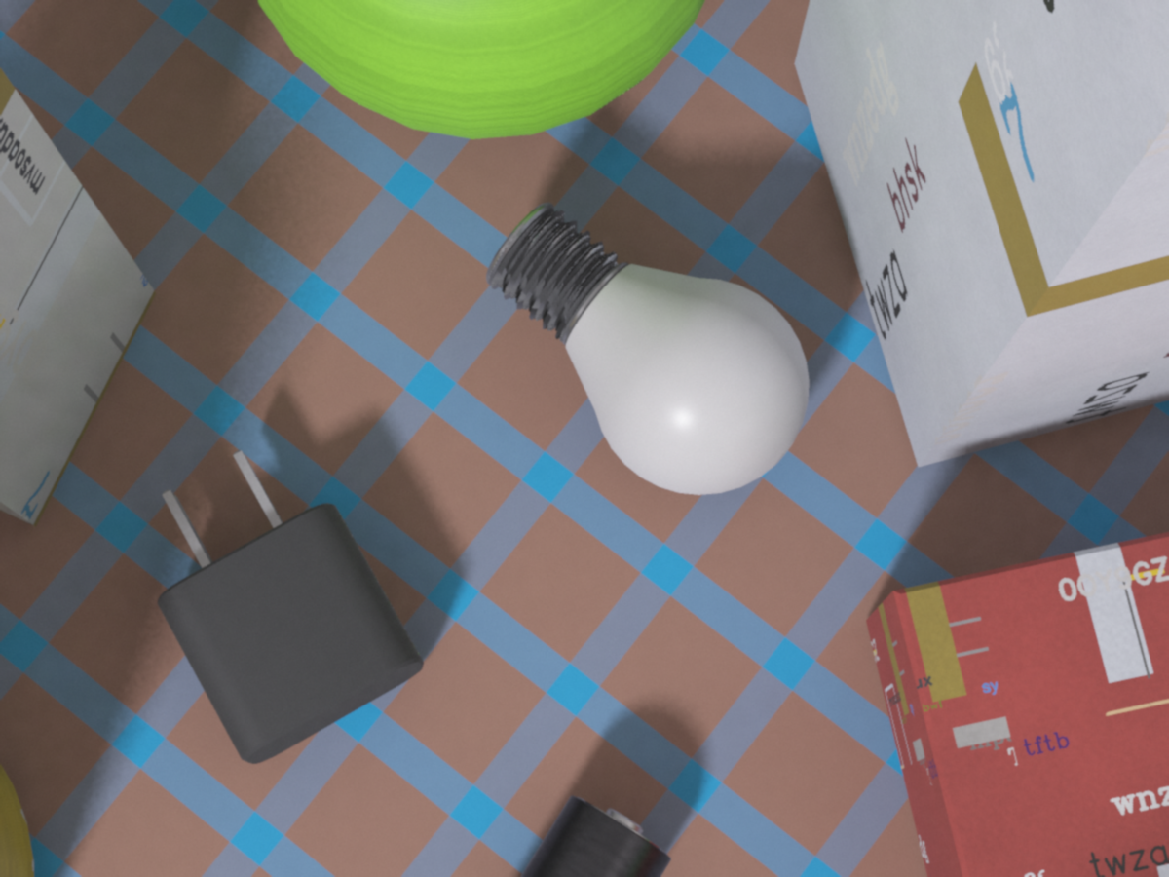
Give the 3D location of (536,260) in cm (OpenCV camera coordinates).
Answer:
(-0.8, -2.8, 35.7)

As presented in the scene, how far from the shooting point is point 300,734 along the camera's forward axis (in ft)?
1.170

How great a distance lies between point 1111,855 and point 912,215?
0.314ft

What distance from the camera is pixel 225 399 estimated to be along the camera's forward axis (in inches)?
14.83

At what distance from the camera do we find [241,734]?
34.8cm

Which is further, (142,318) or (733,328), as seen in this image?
(142,318)

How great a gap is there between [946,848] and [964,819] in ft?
0.033

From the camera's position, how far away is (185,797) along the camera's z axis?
0.363 meters

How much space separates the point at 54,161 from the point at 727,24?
130 millimetres

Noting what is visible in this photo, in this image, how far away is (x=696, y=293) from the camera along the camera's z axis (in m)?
0.350

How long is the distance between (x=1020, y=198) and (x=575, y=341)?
0.336ft

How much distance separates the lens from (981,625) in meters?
0.333

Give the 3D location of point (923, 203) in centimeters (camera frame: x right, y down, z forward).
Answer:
(4.7, -3.3, 32.0)

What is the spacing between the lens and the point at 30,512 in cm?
36.6

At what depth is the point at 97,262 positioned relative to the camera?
34.5cm

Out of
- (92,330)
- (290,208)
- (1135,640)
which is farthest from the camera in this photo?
(290,208)

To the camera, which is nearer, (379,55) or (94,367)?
(379,55)
